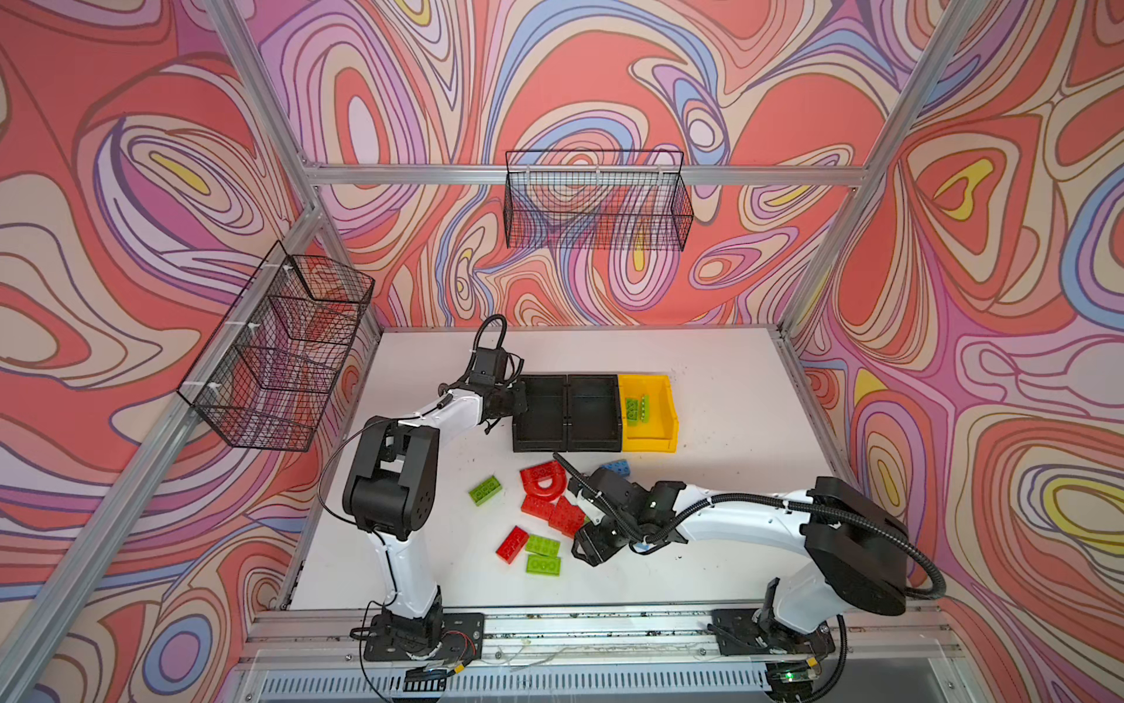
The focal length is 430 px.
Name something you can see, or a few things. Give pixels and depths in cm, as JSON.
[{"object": "red lego", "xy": [517, 538], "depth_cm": 83.9}]
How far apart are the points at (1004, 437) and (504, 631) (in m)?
0.862
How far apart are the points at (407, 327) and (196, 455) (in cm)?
67.0
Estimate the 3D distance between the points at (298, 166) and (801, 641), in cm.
124.3
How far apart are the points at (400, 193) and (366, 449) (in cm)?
68.1
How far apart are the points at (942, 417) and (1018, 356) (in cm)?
15.4
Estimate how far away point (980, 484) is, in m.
0.685
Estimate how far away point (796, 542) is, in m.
0.471
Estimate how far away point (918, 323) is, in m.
0.811
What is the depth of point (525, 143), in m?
0.905
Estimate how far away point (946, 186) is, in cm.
75.8
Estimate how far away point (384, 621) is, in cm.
64.8
